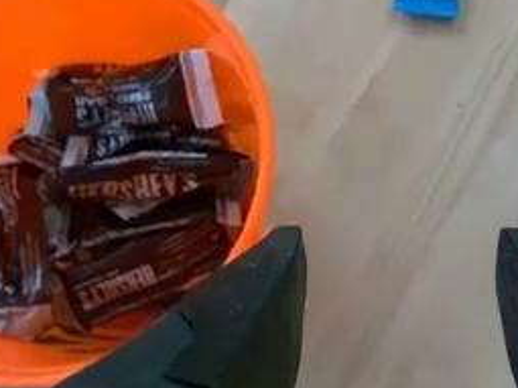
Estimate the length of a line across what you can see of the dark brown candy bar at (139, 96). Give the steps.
Actual size ≈ 7.0 cm
Edge pixels: (32, 110), (214, 87)
Size in the image = √((214 − 32)² + (110 − 87)²) = 183 px
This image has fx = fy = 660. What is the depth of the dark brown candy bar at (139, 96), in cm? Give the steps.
Depth = focal length × actual size / size in the image = 660 × 7.0 / 183 = 25.2 cm
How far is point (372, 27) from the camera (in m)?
0.353
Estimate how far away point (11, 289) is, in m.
0.243
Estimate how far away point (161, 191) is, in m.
0.258
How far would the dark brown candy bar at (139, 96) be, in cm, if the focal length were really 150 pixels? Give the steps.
Depth = focal length × actual size / size in the image = 150 × 7.0 / 183 = 5.7 cm
